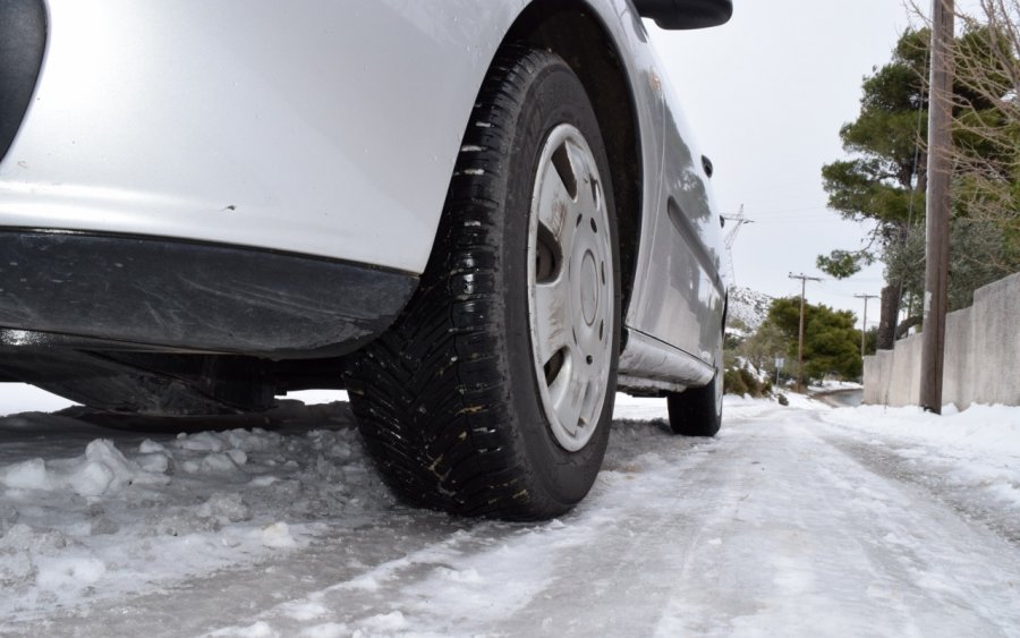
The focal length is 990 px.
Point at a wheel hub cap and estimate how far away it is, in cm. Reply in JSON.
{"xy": [569, 288], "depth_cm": 124.9}
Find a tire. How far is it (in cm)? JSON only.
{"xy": [507, 314], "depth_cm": 107.2}
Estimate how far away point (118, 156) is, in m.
0.819
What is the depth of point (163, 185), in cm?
83.1
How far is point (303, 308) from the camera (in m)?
0.927
